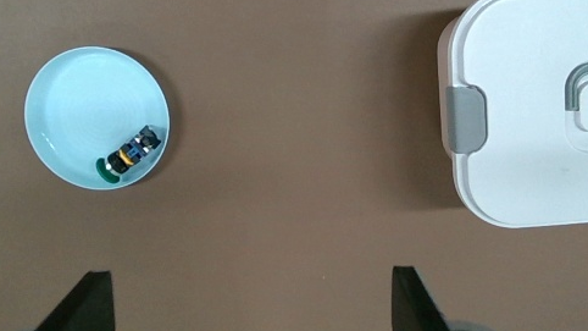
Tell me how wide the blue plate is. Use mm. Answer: It's about 185 mm across.
